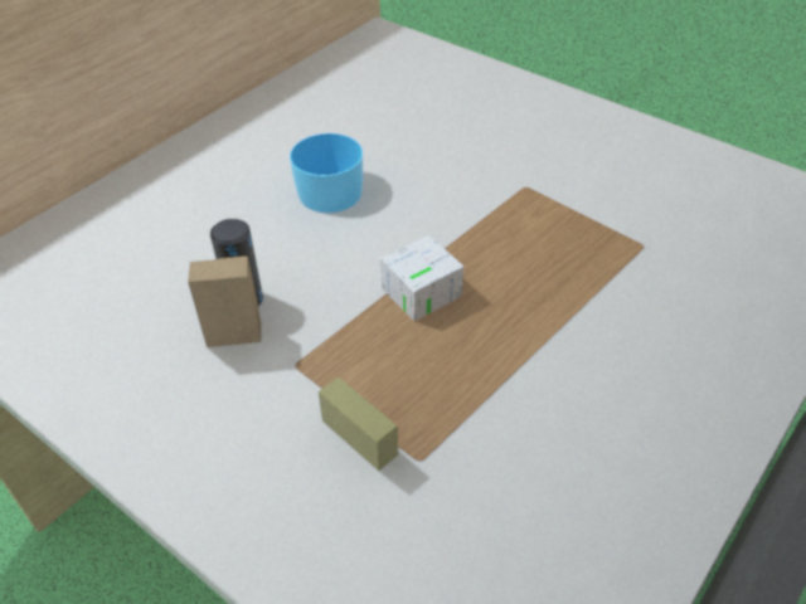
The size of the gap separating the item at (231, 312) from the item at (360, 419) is 0.16 meters.
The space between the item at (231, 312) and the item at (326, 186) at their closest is 0.24 meters.
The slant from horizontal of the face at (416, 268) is 0 degrees.
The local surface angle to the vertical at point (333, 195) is 4 degrees.
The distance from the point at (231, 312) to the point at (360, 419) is 0.24 meters.
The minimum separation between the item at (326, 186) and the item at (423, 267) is 0.18 meters.
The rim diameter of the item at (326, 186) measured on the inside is 0.11 meters.
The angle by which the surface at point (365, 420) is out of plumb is 89 degrees.
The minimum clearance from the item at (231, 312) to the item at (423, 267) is 0.18 meters.
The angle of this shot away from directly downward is 44 degrees.
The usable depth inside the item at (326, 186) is 0.07 meters.
